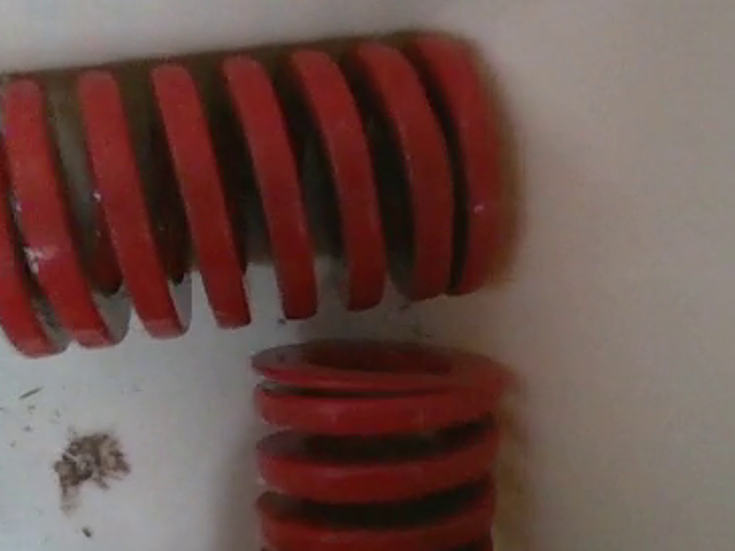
* **camera depth of the spot at <45, 400>:** 9.7 centimetres.
* **distance from camera to the spot at <194, 118>:** 7.3 centimetres.
* **distance camera to the spot at <269, 497>:** 8.8 centimetres.
* **sensor-to-spot at <336, 529> distance:** 8.1 centimetres.
* **depth to the spot at <366, 73>:** 8.0 centimetres.
* **viewer distance to the spot at <251, 168>:** 7.7 centimetres.
* **the spot at <251, 168> distance from the spot at <269, 497>:** 3.8 centimetres.
